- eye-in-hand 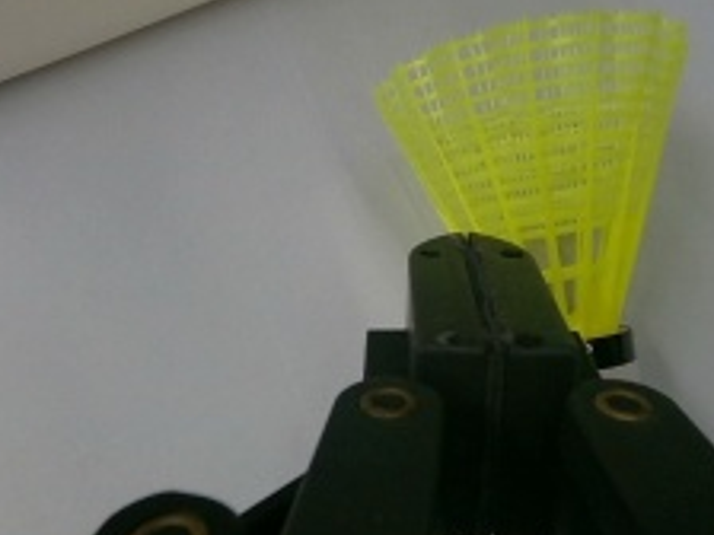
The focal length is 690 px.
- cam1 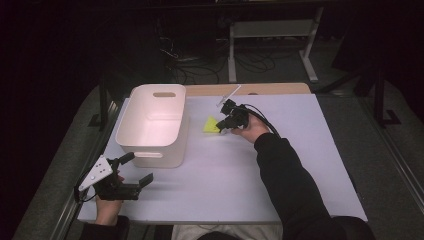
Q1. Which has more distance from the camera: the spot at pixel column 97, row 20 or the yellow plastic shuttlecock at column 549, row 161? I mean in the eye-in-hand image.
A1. The farther one is the spot at pixel column 97, row 20.

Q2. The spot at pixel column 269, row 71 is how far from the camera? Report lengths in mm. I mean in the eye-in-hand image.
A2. 188 mm or so.

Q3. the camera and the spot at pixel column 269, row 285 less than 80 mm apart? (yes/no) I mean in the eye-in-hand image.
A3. no

